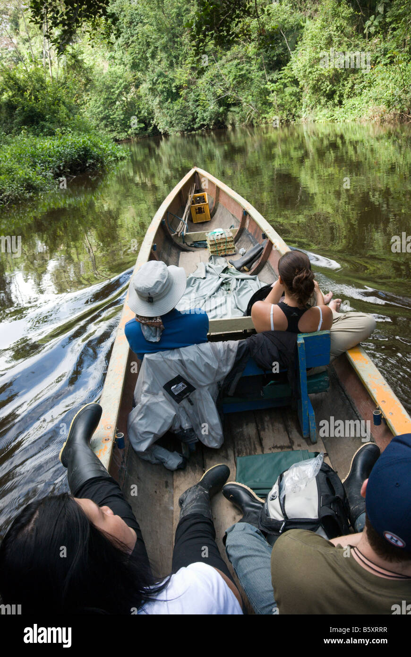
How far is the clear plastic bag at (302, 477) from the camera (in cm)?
171.6
